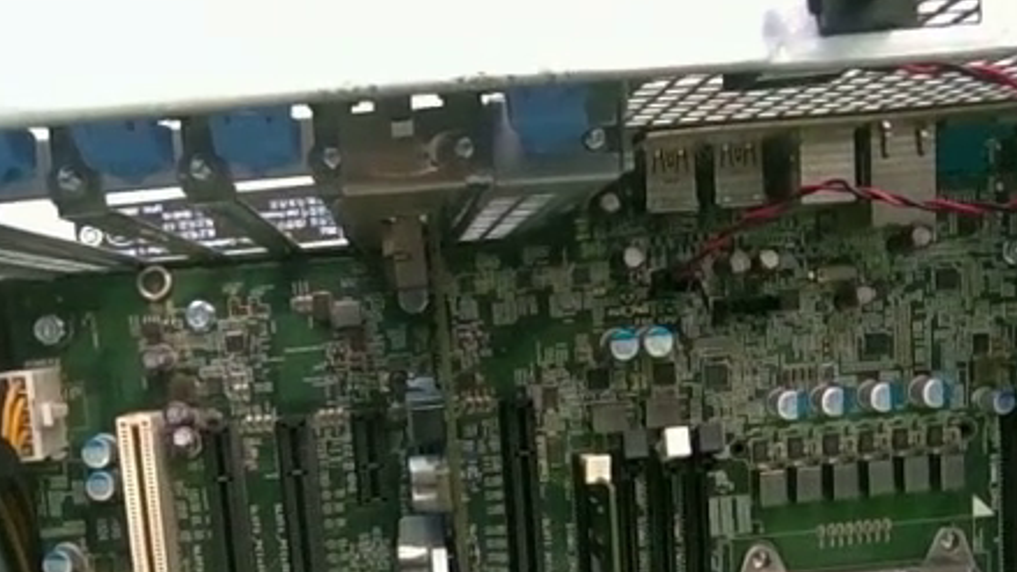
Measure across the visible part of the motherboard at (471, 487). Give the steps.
Real size ≈ 27.7 cm
Edge pixels: (38, 487), (1008, 487)
Apparent size = 1008 − 38 = 970 px
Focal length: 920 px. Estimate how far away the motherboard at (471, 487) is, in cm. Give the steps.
Distance from the camera = focal length × real size / apparent size = 920 × 27.7 / 970 = 26.3 cm
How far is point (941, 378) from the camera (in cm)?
25.2
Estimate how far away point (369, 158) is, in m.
0.140
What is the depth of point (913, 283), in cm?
25.5
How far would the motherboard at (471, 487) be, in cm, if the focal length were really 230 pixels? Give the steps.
Distance from the camera = focal length × real size / apparent size = 230 × 27.7 / 970 = 6.6 cm
